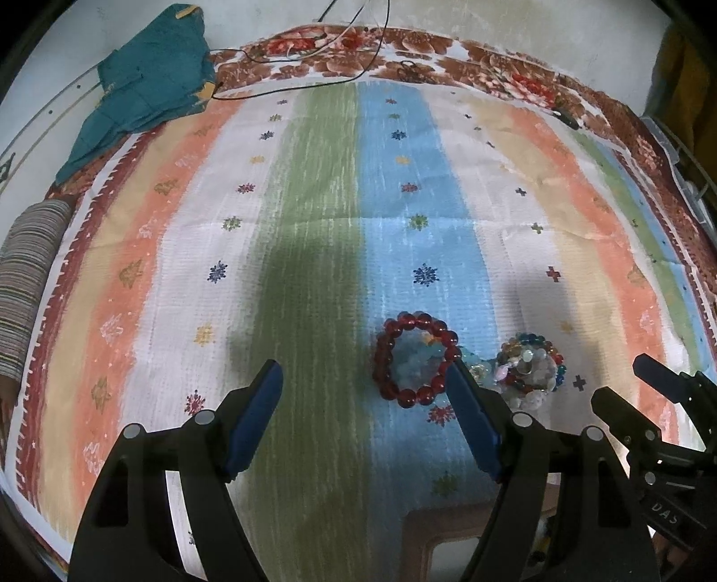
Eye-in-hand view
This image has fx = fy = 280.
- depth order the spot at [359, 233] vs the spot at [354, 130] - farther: spot at [354, 130]
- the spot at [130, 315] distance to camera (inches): 8.0
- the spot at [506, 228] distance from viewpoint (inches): 10.5
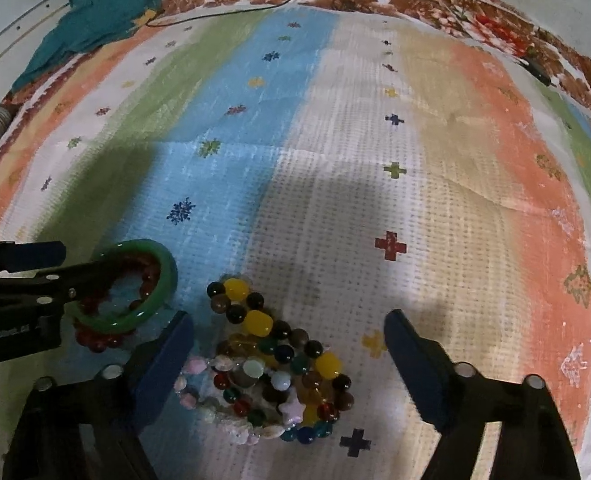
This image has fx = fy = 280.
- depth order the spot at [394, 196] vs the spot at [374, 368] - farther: spot at [394, 196]
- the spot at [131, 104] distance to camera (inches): 9.9
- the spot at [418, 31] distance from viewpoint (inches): 13.6
